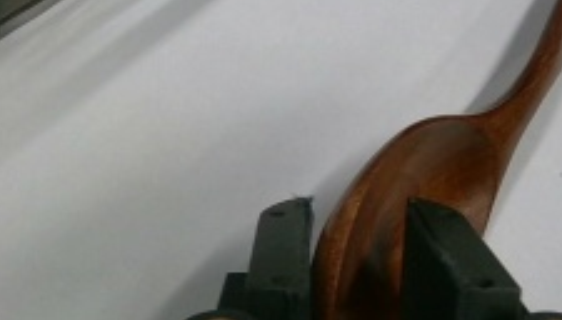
> Work out whether pixel (x=46, y=288) or pixel (x=238, y=318) is the more distant one. Answer in JSON.
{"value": "pixel (x=46, y=288)"}
> 77 millimeters — is pixel (x=156, y=113) closer than that to the camera? Answer in JSON.
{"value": false}
> Depth of pixel (x=548, y=83) from the viewer? Measure in mm. Answer in JSON.
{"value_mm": 145}
> Of pixel (x=413, y=293) and pixel (x=113, y=48), which is a longer way from the camera? Answer in JSON.
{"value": "pixel (x=113, y=48)"}
> How far is pixel (x=1, y=113) from where the picture was taken? Measure in mm. Answer in JSON.
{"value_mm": 139}
